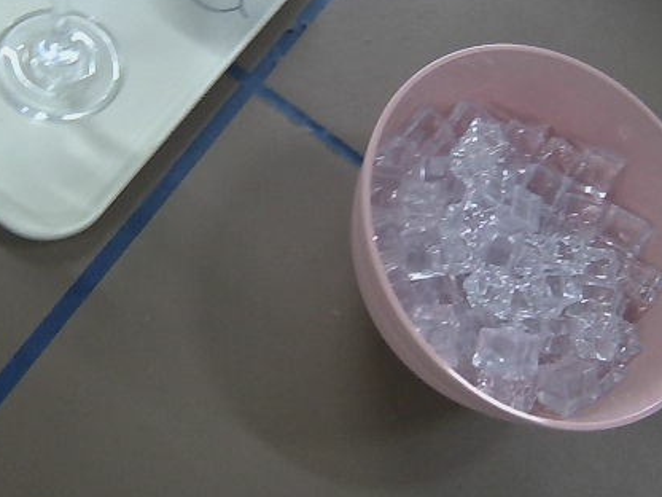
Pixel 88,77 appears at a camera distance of 0.414 metres.
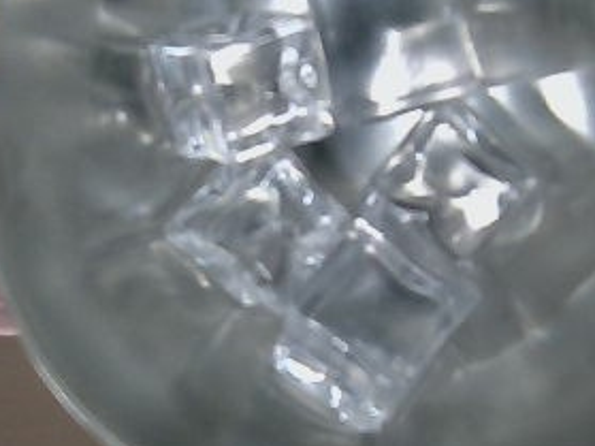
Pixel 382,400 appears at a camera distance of 0.122 metres.
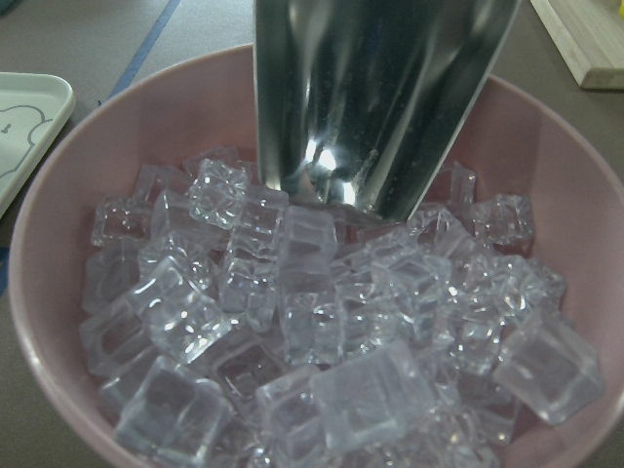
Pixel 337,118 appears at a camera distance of 0.187 metres.
